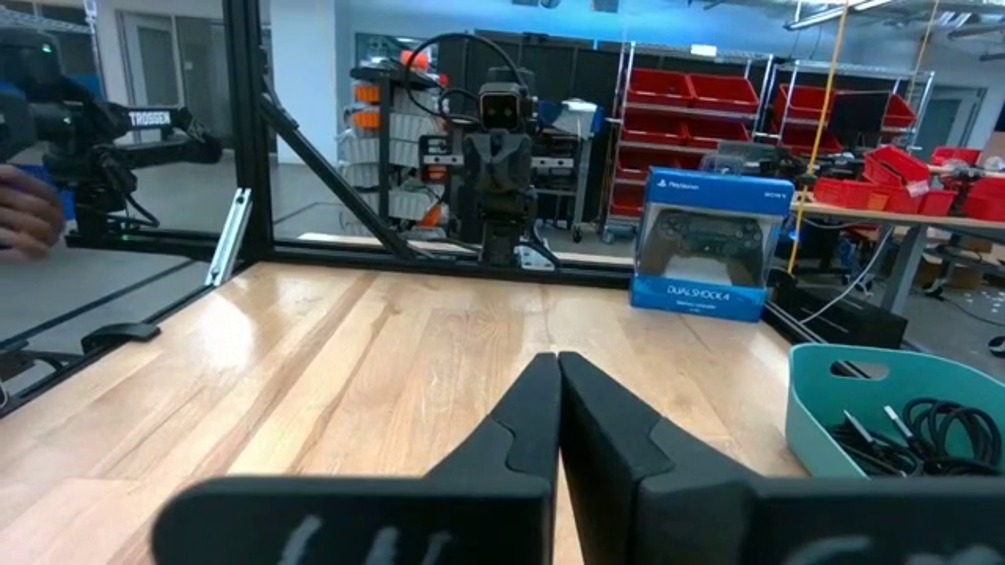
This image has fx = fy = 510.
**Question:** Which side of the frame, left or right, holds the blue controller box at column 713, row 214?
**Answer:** right

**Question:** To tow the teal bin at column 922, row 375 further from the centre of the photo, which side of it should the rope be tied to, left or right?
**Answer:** right

